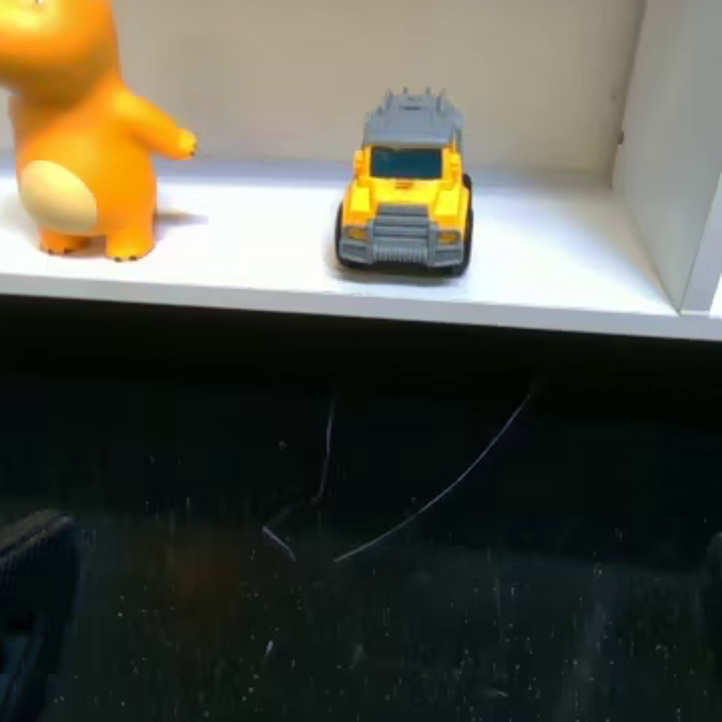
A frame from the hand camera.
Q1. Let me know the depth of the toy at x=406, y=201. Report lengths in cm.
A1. It's roughly 28.4 centimetres from the lens.

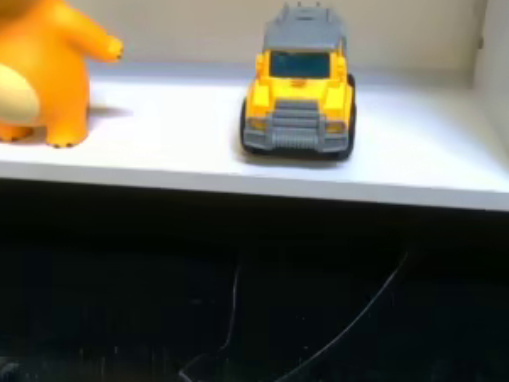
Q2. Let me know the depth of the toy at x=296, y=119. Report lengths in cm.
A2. It's roughly 28.6 centimetres from the lens.

